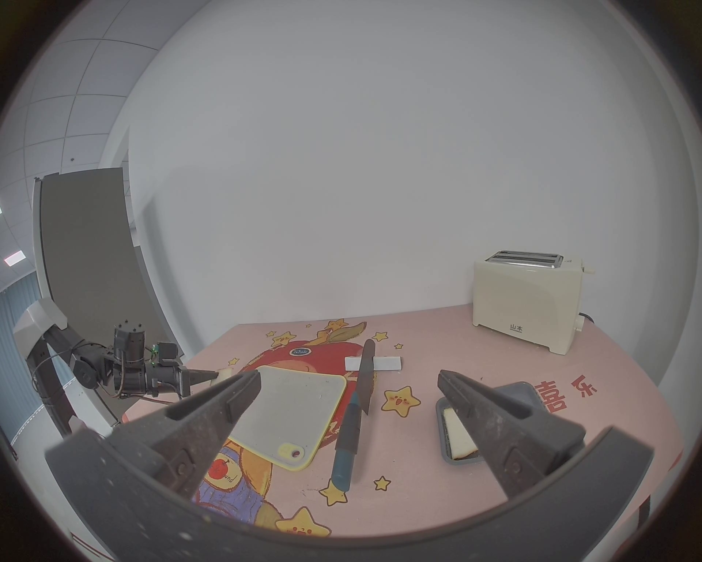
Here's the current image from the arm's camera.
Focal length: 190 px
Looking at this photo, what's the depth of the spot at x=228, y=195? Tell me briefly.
Approximately 0.581 metres.
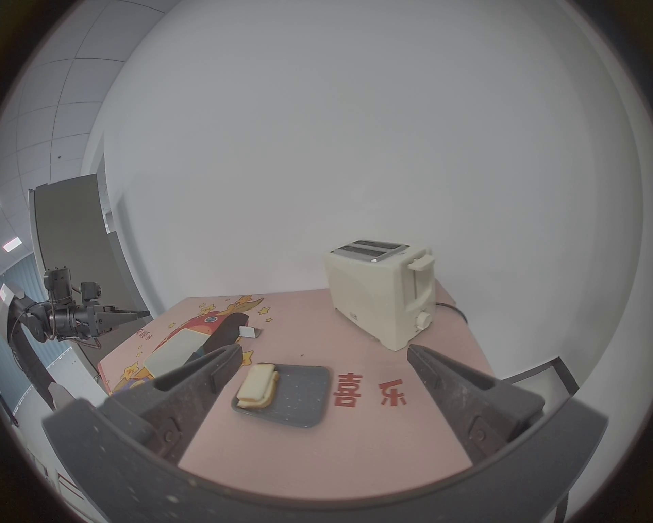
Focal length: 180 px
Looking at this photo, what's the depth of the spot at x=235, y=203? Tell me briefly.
Approximately 0.551 metres.
